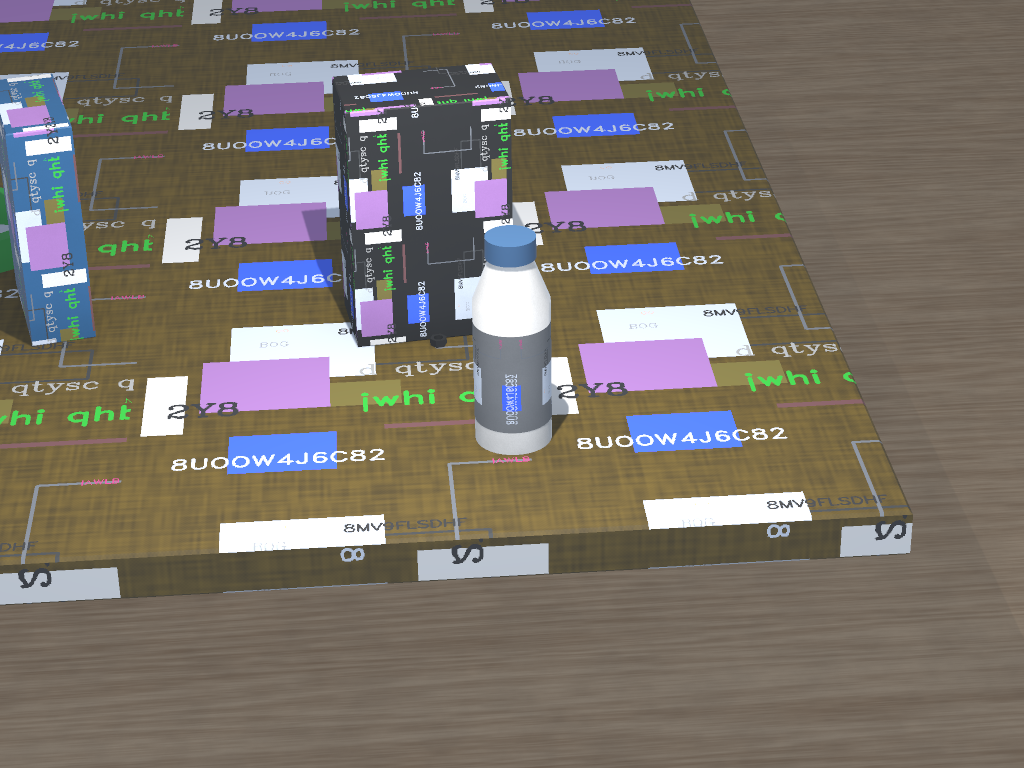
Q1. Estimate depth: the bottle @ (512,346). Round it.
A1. 1.3 meters.

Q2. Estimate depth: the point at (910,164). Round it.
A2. 3.9 meters.

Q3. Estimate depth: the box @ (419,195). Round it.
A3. 1.5 meters.

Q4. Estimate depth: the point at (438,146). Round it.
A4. 1.4 meters.

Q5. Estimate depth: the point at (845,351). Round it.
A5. 3.3 meters.

